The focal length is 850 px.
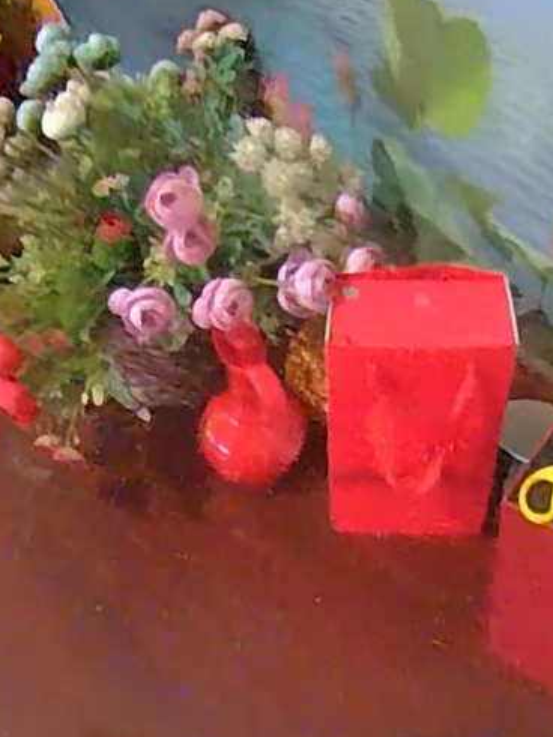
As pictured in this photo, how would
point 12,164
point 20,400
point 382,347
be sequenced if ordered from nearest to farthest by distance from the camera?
point 382,347
point 20,400
point 12,164

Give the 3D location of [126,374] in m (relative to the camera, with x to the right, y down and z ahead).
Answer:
(-0.167, 0.006, 0.950)

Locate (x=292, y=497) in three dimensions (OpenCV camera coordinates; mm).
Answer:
(17, 139, 914)

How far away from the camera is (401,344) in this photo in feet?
2.23

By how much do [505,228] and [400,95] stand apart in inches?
6.03

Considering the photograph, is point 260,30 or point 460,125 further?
point 260,30

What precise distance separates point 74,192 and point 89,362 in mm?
199

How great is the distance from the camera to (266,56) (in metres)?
0.90

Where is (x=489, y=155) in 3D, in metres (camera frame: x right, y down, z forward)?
(0.174, -0.175, 0.689)

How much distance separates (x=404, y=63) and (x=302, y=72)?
173 millimetres

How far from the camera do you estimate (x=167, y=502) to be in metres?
0.92

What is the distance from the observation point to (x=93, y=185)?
2.816 ft

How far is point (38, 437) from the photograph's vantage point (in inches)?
29.58

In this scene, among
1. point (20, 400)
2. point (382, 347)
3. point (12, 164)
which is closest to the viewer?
point (382, 347)

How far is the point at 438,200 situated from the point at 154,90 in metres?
0.36

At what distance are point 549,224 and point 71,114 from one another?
0.45m

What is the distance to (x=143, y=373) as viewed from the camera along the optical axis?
94.3 cm

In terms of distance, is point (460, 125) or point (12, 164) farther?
point (12, 164)

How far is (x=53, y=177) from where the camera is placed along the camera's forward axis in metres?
0.87

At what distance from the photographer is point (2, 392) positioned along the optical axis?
2.434 feet

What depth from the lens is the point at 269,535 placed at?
3.023ft

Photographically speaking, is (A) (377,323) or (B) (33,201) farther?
(B) (33,201)

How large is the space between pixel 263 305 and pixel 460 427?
22.5cm
